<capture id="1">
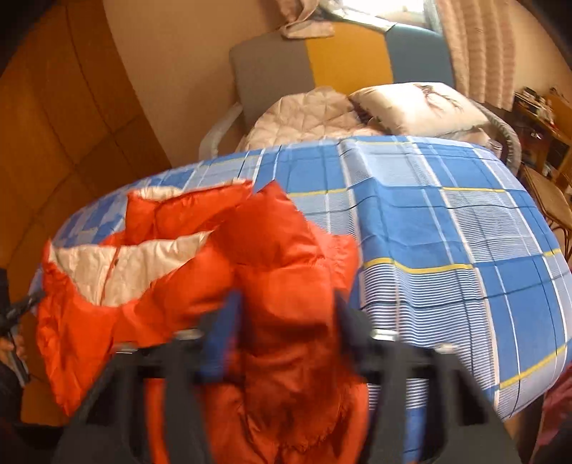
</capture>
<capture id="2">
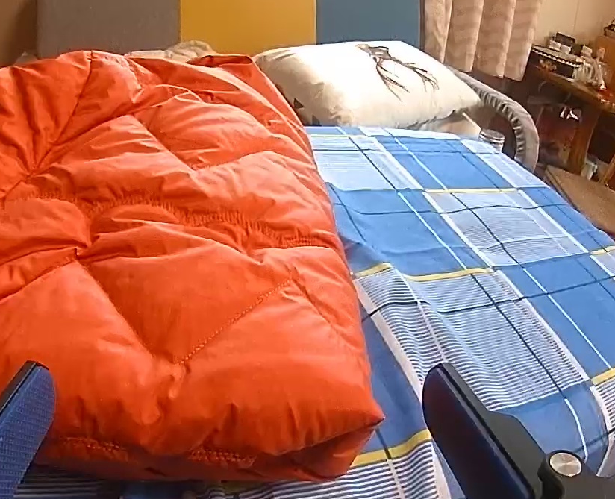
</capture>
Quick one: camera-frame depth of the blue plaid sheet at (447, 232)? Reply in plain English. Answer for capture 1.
The distance between the camera and the blue plaid sheet at (447, 232) comes out to 24.7 centimeters.
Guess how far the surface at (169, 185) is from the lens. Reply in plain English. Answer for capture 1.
The distance from the camera to the surface at (169, 185) is 48.8 centimeters.
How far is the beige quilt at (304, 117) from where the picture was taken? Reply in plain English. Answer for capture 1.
Relative to the camera, the beige quilt at (304, 117) sits at a depth of 76.7 centimeters.
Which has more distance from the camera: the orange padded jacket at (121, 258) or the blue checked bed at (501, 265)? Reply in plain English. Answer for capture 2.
Between the blue checked bed at (501, 265) and the orange padded jacket at (121, 258), the one lying at greater depth is the blue checked bed.
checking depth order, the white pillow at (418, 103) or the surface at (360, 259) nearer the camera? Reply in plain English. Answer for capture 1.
Of the white pillow at (418, 103) and the surface at (360, 259), nearest the camera position is the surface at (360, 259).
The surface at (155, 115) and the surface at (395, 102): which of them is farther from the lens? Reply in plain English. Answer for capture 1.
When the surface at (155, 115) and the surface at (395, 102) are compared by camera distance, the farther is the surface at (155, 115).
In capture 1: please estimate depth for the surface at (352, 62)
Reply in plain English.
The estimated depth of the surface at (352, 62) from the camera is 72.5 centimeters.
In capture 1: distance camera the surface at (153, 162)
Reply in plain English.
Measured from the camera, the surface at (153, 162) is 142.5 centimeters away.
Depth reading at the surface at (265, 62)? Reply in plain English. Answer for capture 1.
The camera sees the surface at (265, 62) at a depth of 78.0 centimeters.
